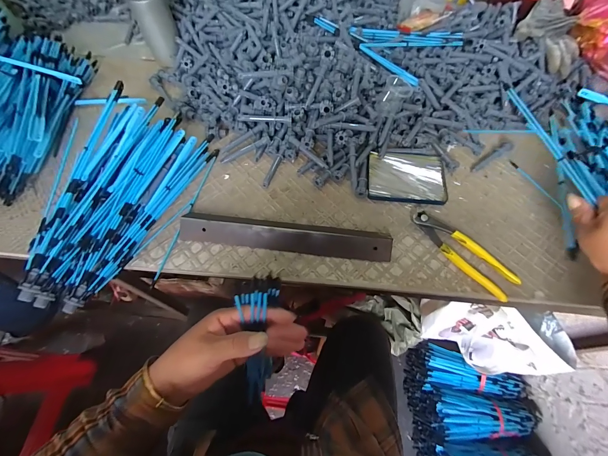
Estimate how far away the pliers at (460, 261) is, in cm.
44.0
